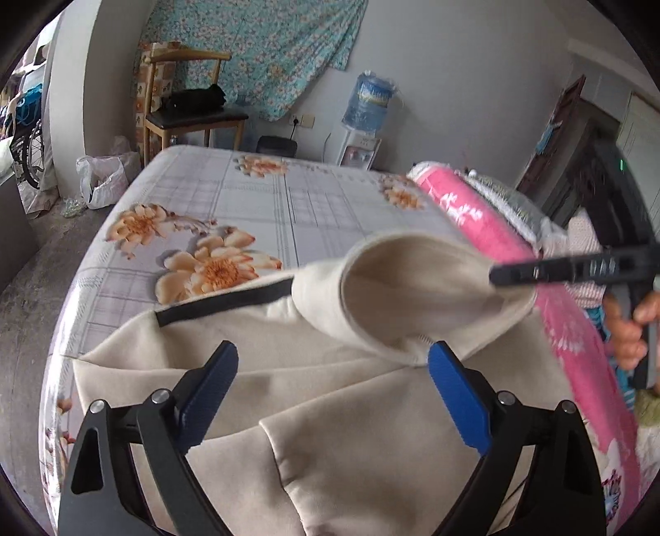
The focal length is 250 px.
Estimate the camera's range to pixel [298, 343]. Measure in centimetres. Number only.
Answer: 18.0
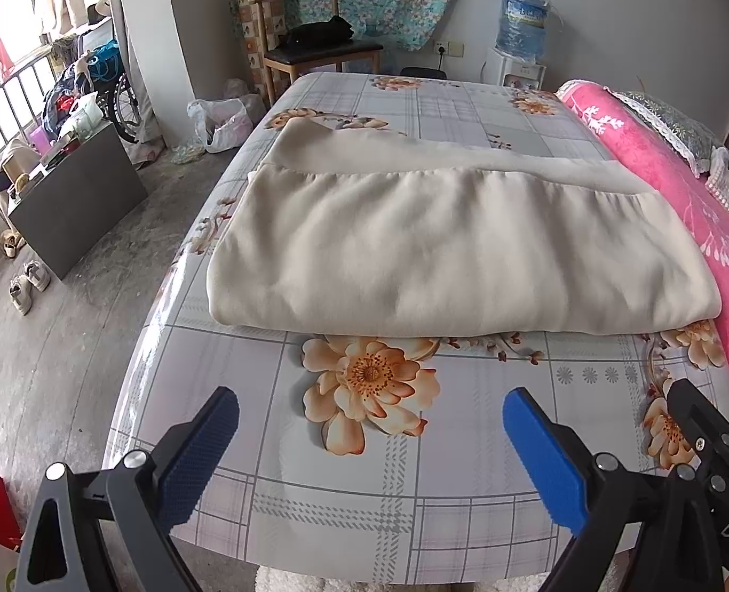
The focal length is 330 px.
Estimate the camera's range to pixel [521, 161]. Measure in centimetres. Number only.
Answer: 30.2
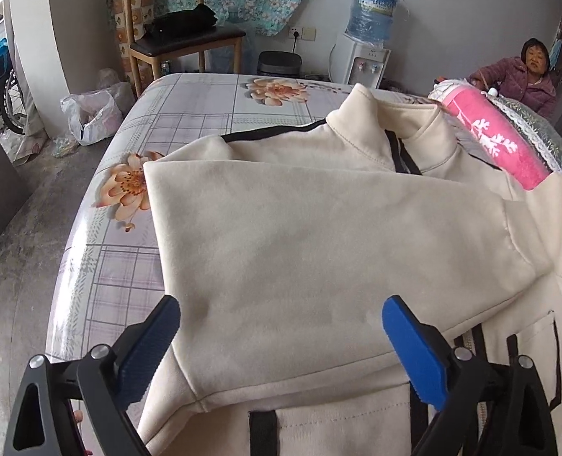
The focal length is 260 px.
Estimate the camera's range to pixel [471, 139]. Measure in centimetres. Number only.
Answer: 34.1
